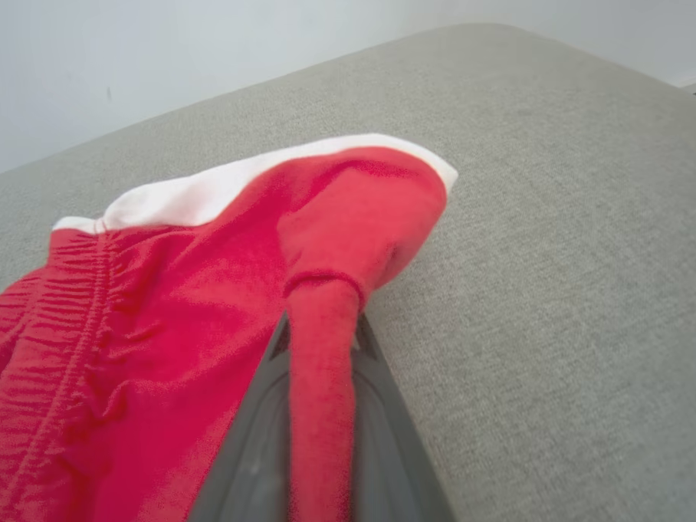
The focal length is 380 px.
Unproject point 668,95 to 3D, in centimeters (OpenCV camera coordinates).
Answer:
(19.4, -10.0, 22.6)

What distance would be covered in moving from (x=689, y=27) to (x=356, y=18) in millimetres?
605

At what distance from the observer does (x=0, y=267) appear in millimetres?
194

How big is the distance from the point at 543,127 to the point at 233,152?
7.28 inches

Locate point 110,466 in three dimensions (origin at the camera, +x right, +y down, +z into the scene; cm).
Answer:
(-6.7, 5.8, 10.2)

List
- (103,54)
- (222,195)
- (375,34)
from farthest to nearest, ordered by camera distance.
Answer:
(375,34), (103,54), (222,195)

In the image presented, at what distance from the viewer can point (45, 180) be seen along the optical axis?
261 mm

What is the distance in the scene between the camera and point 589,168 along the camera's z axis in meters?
0.186

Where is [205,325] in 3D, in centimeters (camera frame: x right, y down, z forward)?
(-4.5, 2.0, 11.7)

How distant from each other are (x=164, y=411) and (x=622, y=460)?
133mm

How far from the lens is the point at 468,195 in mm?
182

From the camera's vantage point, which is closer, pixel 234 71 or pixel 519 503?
pixel 519 503

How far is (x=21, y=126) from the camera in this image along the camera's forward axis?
449 mm

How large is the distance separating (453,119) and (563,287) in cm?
13.1

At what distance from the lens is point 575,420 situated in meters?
0.115

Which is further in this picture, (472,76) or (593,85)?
(472,76)

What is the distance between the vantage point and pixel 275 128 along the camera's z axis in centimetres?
25.3

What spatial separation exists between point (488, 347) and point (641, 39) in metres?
0.774

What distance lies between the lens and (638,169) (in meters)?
0.181

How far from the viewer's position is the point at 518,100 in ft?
0.783

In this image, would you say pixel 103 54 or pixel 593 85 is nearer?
pixel 593 85

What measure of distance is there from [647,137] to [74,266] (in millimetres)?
265

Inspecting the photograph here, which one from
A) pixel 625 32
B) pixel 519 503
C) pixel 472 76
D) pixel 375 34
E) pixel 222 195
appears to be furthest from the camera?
pixel 625 32
